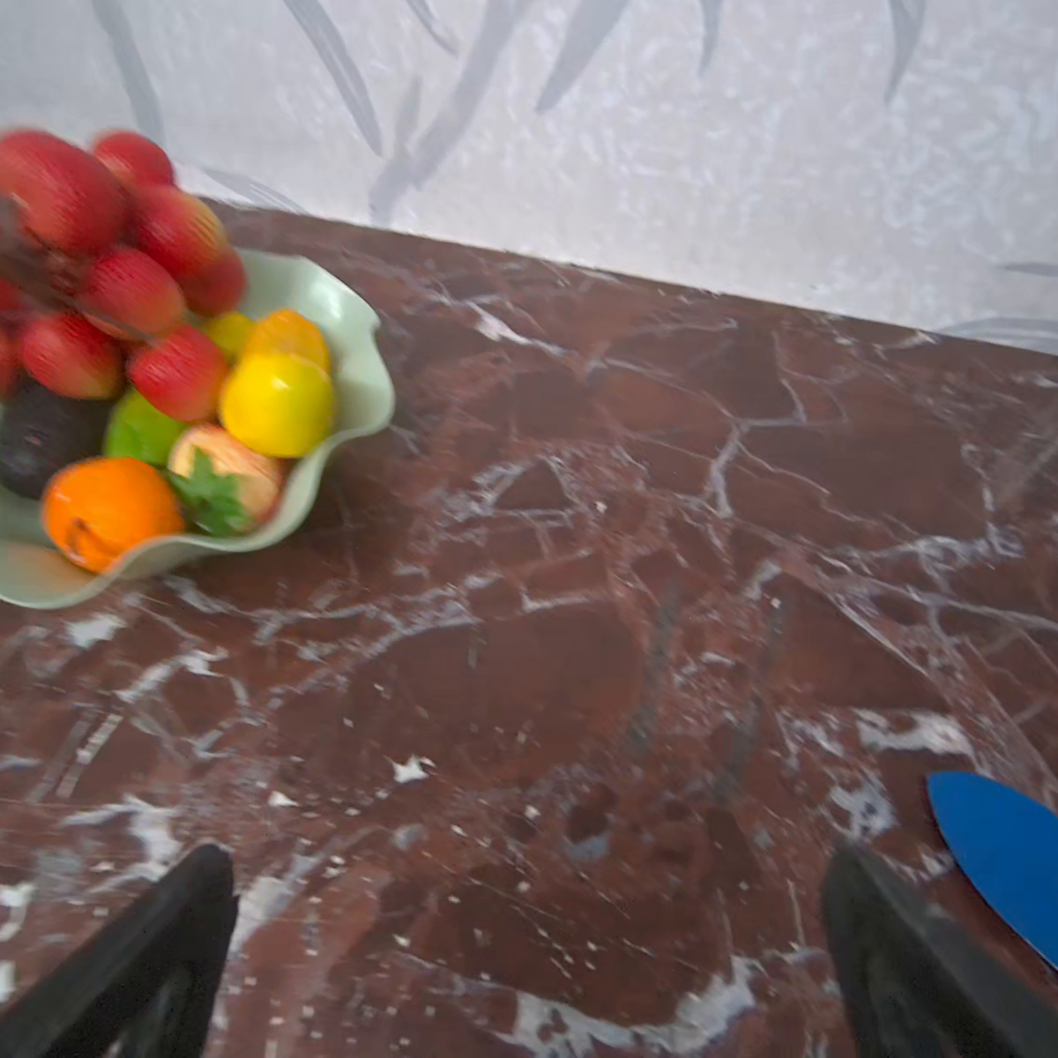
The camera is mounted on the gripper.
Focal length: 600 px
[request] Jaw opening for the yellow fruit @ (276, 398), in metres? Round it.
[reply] 0.05 m
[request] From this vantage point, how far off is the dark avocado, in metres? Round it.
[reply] 0.27 m
